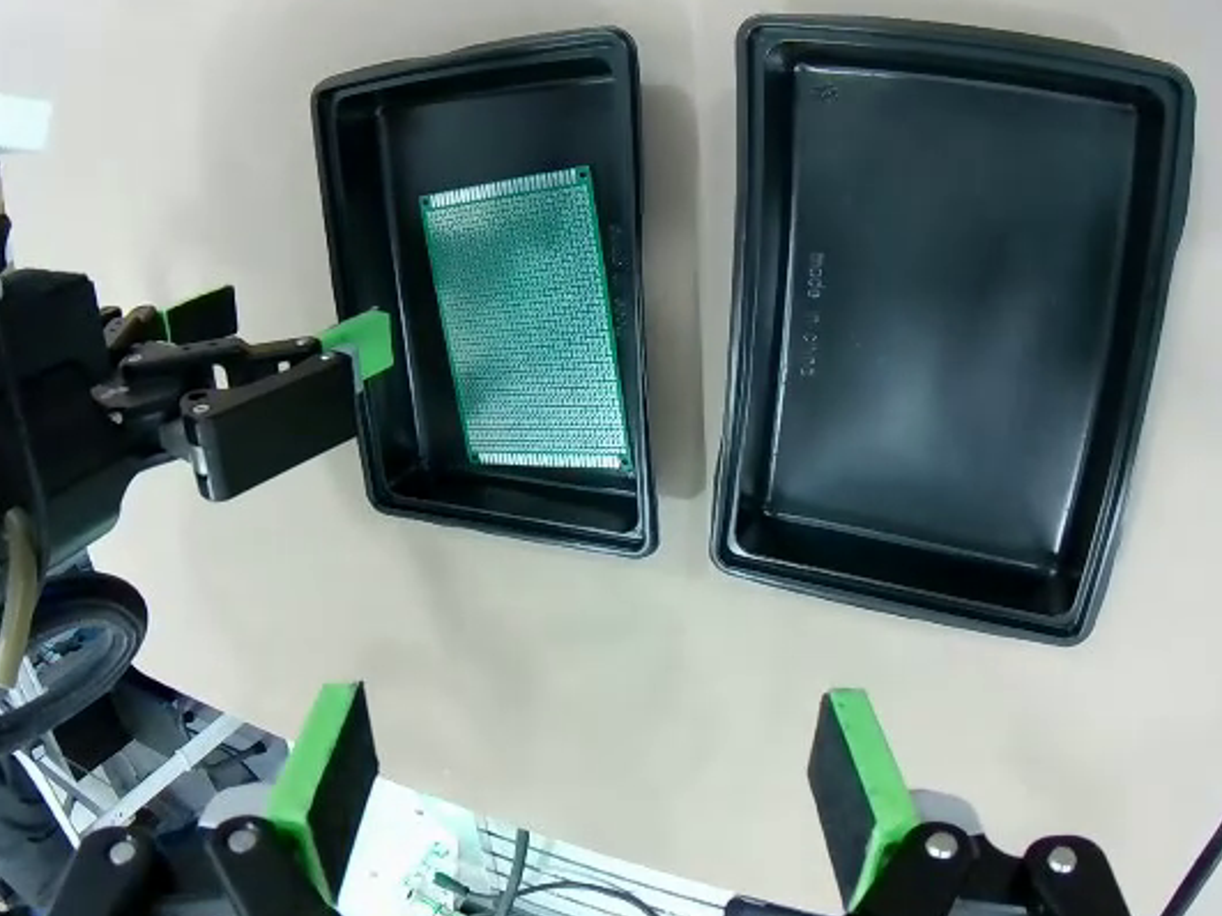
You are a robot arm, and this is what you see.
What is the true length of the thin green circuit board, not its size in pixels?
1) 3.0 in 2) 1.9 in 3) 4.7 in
3)
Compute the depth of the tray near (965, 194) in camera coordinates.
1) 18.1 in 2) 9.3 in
2)
